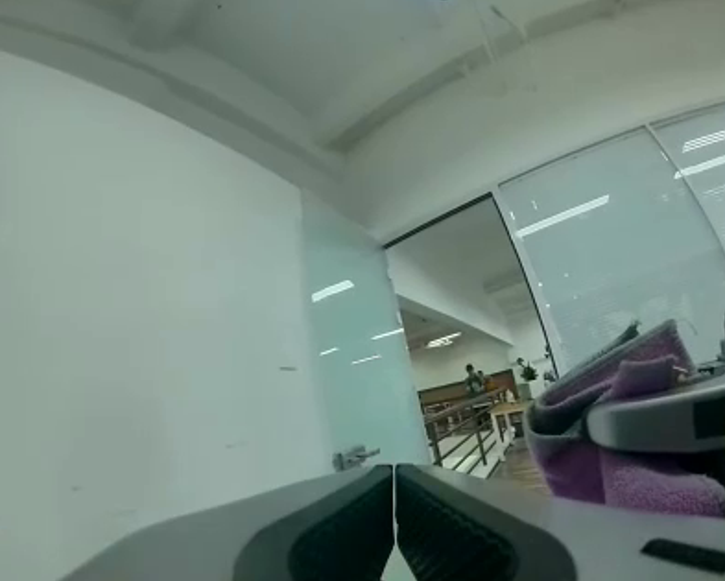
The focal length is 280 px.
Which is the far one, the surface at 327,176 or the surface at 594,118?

The surface at 327,176.

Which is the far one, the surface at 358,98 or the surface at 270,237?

The surface at 358,98.

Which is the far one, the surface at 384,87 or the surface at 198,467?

The surface at 384,87.

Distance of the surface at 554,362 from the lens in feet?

About 4.0 ft.

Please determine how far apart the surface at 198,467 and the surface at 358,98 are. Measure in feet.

About 7.6 ft.

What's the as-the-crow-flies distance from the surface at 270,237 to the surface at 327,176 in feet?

About 3.2 ft.

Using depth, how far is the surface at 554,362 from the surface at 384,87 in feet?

About 6.9 ft.

